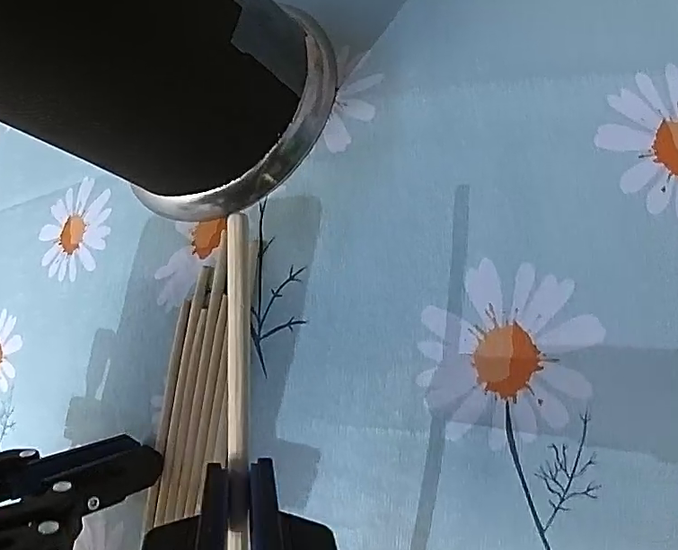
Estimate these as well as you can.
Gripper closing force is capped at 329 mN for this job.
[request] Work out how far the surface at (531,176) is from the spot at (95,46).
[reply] about 14.7 cm
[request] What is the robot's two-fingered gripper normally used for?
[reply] Grasping and holding objects
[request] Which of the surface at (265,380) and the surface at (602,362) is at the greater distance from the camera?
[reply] the surface at (265,380)
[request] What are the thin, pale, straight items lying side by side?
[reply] Wooden sticks
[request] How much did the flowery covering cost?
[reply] Can't tell from the photo
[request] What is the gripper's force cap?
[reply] 329 mN
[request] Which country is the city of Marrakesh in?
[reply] Marrakesh is in Morocco.
